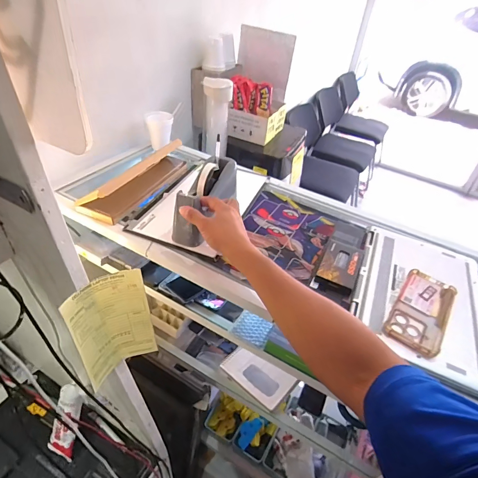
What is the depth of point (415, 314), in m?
0.528
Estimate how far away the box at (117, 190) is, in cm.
75.0
